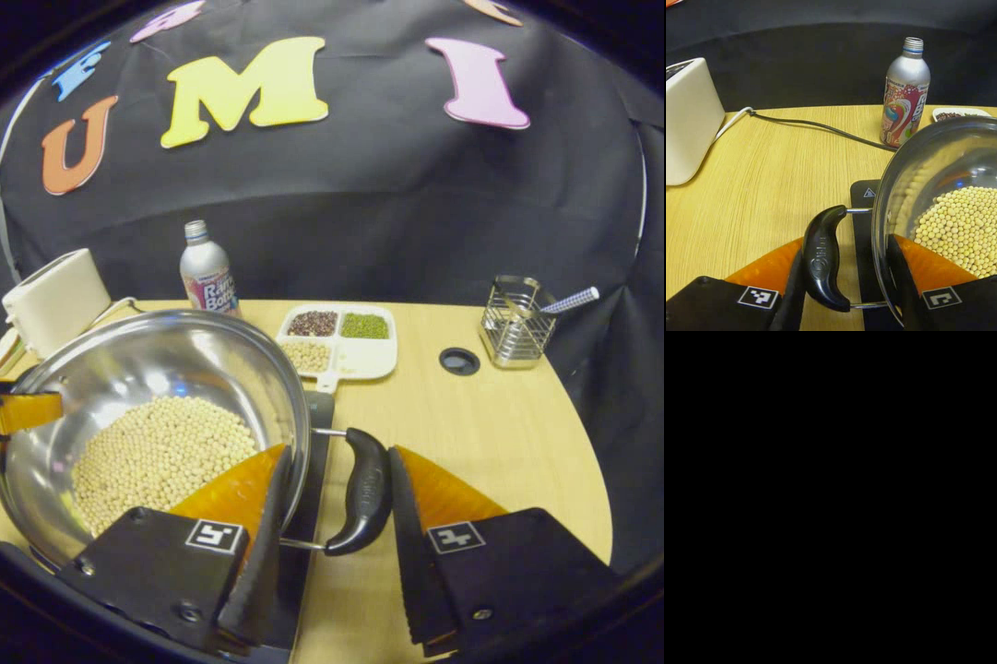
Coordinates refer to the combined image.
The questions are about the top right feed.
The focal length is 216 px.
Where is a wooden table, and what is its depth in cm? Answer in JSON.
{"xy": [750, 198], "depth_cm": 25.5}
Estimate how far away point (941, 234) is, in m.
0.178
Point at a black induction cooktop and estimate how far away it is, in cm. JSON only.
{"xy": [863, 198], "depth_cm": 25.8}
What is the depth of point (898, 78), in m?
0.258
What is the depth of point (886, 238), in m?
0.130
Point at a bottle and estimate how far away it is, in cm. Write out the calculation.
Location: (906, 96)
Edges: (884, 90), (926, 95)
Apparent span = sqrt((926 - 884)^2 + (95 - 90)^2) = 42 px
Real span ≈ 5.6 cm
Distance = focal length * real span / apparent span = 216 * 5.6 / 42 = 28.8 cm
